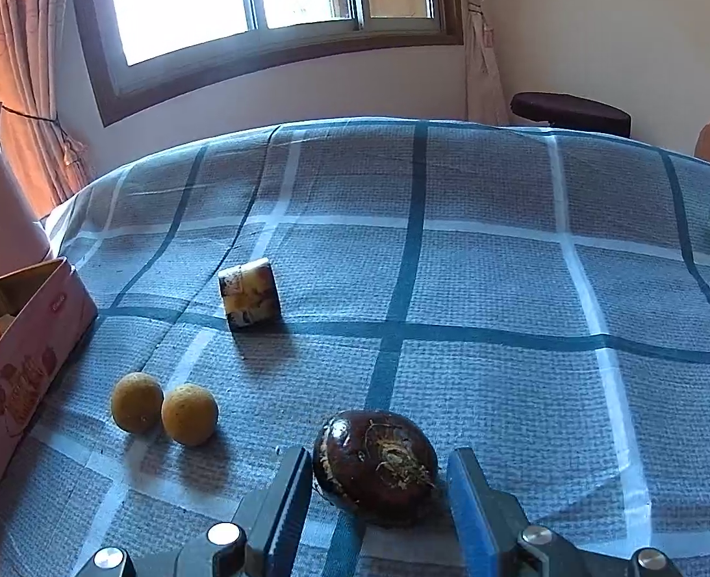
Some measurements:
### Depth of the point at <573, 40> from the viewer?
1.646 m

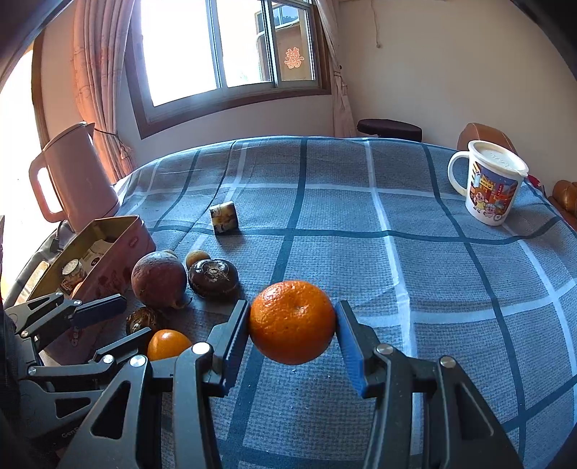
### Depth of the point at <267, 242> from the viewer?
0.230 m

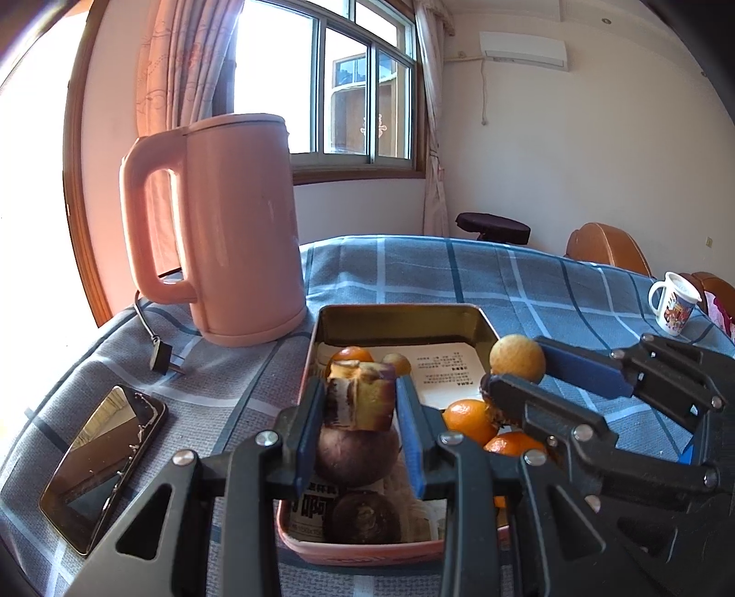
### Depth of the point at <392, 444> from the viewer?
0.133 m

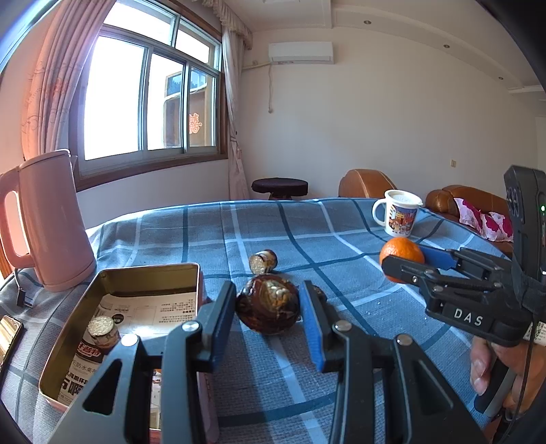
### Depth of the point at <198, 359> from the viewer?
0.064 m

